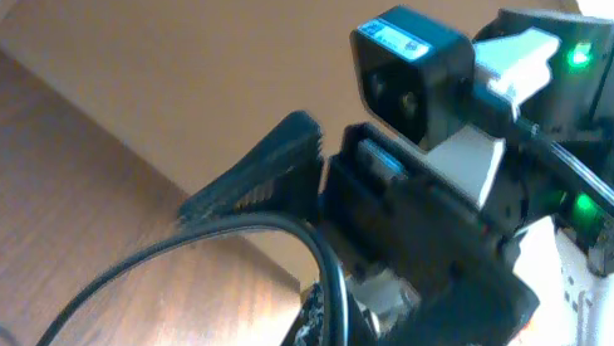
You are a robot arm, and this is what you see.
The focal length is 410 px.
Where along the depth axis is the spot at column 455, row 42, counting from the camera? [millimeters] 131 mm.
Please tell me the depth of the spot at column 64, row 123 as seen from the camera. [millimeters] 731 mm.
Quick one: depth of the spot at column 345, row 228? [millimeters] 212 mm.
